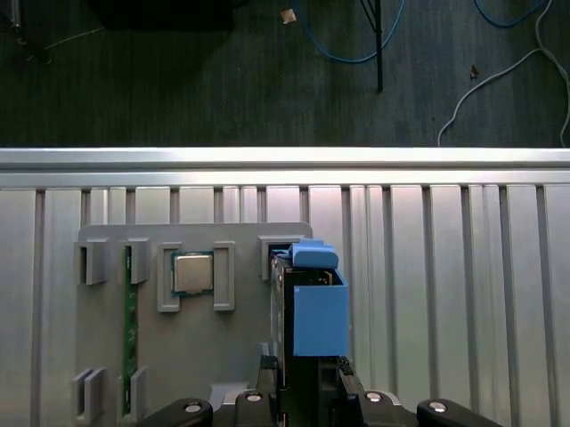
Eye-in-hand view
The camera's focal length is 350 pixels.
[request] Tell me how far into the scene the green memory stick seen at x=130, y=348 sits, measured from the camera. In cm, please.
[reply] It's about 28.6 centimeters away.
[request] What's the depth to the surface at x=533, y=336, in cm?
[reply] It's about 33.8 centimeters away.
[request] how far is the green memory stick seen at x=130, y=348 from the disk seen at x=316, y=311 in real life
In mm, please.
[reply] The distance is about 225 millimeters.
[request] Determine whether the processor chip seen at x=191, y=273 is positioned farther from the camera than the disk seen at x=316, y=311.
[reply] Yep
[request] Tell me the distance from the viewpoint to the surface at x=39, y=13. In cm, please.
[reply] 112.5 centimeters or so.
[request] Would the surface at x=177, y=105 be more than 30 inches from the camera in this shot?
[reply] Yep
